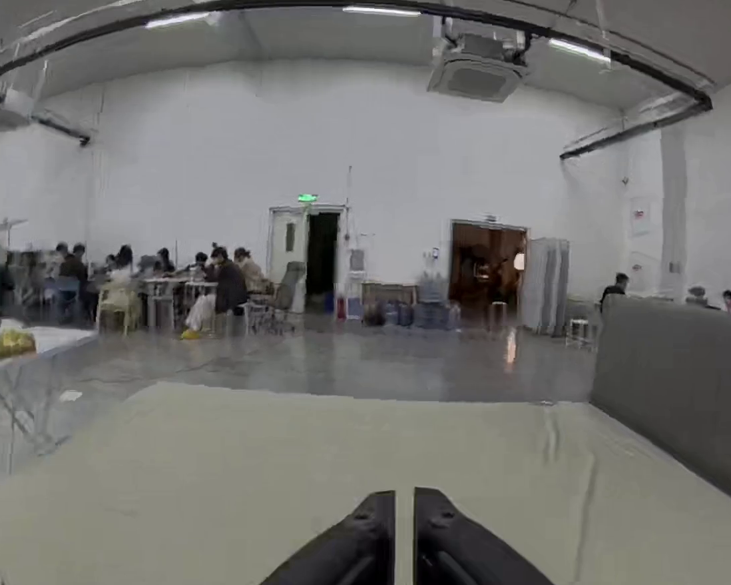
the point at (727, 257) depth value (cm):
493.1
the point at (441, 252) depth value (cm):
731.6
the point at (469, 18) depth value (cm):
312.5
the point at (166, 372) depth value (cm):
322.0
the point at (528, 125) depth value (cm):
720.4
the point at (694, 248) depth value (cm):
579.1
